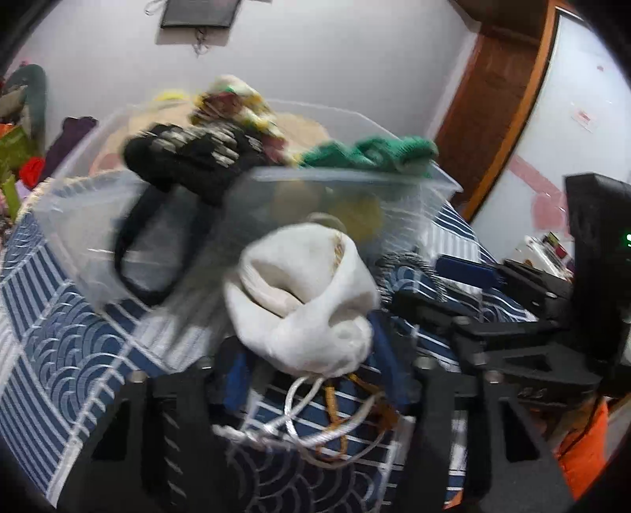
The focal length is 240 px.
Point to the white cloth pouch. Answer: (x=303, y=299)
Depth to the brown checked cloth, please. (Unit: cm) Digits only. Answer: can't see any brown checked cloth
